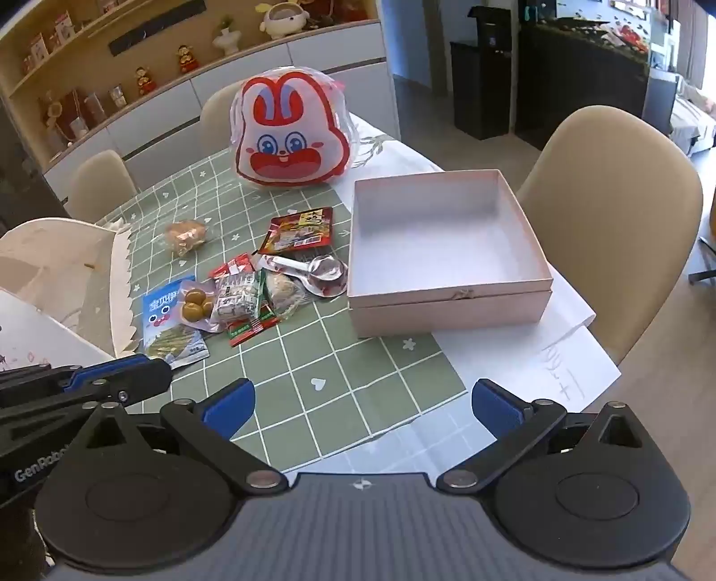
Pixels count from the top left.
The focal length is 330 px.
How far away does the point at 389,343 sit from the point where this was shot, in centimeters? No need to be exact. 35
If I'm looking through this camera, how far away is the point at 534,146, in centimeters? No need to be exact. 201
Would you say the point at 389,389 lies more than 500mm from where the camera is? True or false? false
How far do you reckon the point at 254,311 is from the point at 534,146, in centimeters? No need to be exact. 242
